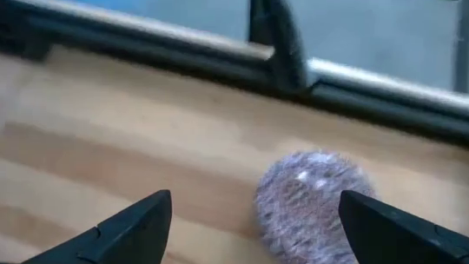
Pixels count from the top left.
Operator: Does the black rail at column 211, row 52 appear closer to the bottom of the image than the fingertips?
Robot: no
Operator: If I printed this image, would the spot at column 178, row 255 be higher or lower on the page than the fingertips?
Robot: lower
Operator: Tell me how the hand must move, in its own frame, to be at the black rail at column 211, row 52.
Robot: left: 2.8 cm, then up: 5.2 cm, then forward: 12.0 cm
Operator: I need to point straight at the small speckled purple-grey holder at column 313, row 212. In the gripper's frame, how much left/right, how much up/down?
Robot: right: 2.8 cm, then down: 2.1 cm
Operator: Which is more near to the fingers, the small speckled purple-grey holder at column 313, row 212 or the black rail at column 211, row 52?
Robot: the small speckled purple-grey holder
